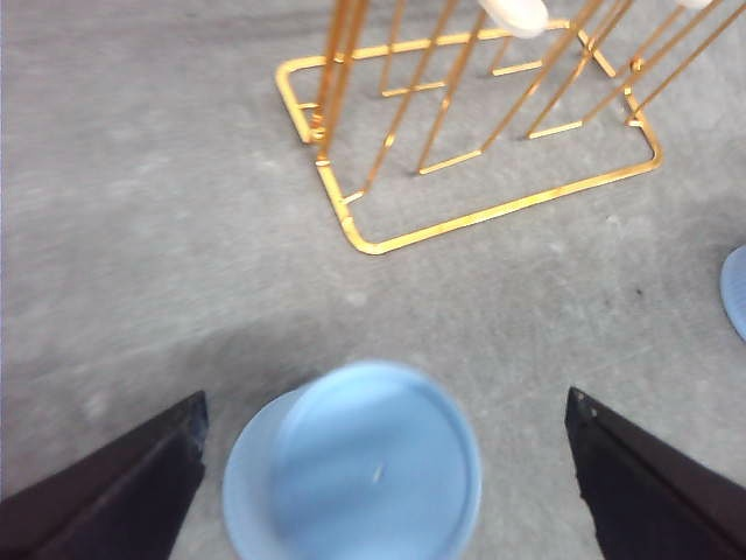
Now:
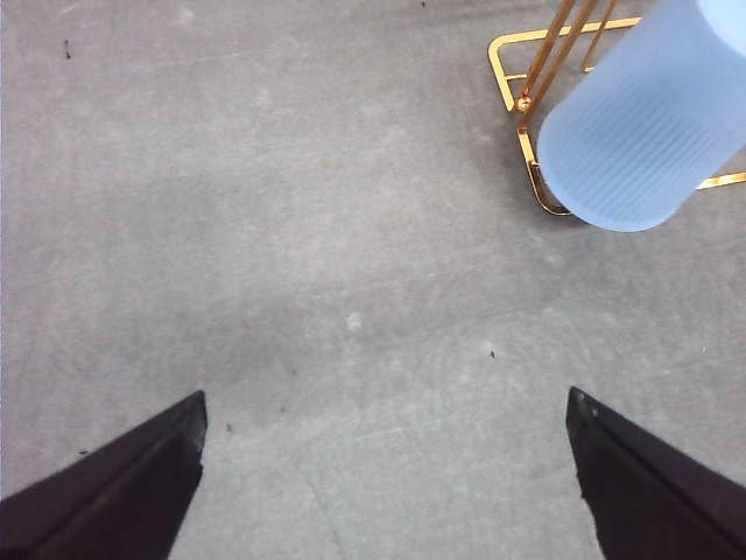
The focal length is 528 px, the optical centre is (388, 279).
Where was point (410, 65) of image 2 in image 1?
[174, 83]
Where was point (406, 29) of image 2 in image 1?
[168, 42]
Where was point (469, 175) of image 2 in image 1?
[250, 207]
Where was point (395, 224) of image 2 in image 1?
[155, 272]
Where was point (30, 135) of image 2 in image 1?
out of view
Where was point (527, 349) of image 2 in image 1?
hidden
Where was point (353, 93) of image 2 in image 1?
[98, 116]
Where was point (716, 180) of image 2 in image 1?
[518, 199]
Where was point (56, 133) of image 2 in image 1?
out of view
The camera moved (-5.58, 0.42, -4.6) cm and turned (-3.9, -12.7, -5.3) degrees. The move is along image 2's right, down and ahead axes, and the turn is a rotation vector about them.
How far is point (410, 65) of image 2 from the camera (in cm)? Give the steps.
In image 1: (174, 83)
Lens distortion: small
Without the rotation = (174, 83) rotated by (3.9, 12.7, 5.3) degrees = (316, 41)
Disparity in x = 316 − 410 = -94 px
Pixels from centre = 316 − 388 = -72 px
Depth = (focal length × move right − pixels from centre × move ahead) / disparity = (528 × (-5.58) − (-72) × (-4.6)) / (-94) = (-2946.24 − 331.2) / (-94) = -3277.44 / (-94) = 34.9 cm
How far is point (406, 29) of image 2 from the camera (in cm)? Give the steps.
In image 1: (168, 42)
Lens distortion: small
Without the rotation = (168, 42) rotated by (3.9, 12.7, 5.3) degrees = (314, 0)
Disparity in x = 314 − 406 = -92 px
Pixels from centre = 314 − 388 = -74 px
Depth = (focal length × move right − pixels from centre × move ahead) / disparity = (528 × (-5.58) − (-74) × (-4.6)) / (-92) = (-2946.24 − 340.4) / (-92) = -3286.64 / (-92) = 35.7 cm
